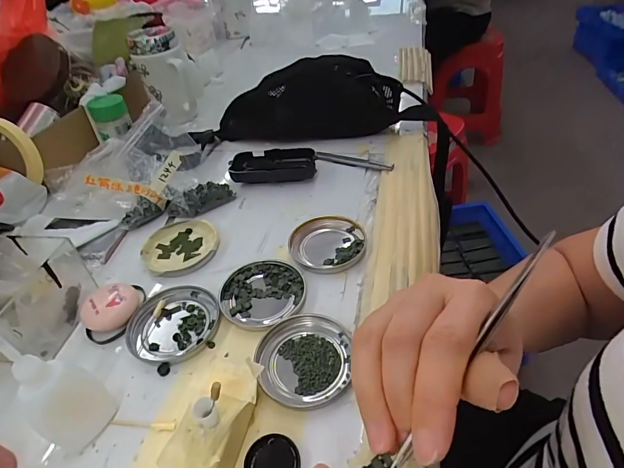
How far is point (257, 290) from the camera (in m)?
0.363
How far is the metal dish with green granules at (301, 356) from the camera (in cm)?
31.1
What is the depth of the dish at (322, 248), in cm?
40.9
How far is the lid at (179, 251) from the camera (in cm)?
42.3
